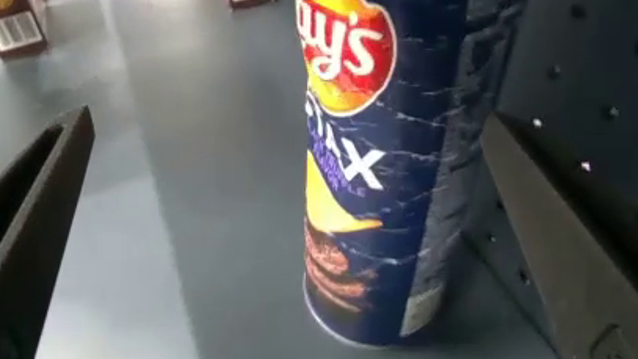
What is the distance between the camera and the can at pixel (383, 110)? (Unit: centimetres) 14.4
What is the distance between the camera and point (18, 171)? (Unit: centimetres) 9.2
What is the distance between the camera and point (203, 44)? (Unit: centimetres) 42.0
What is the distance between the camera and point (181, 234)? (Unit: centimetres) 29.5
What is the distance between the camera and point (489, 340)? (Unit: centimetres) 25.7
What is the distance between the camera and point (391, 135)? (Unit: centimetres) 15.0
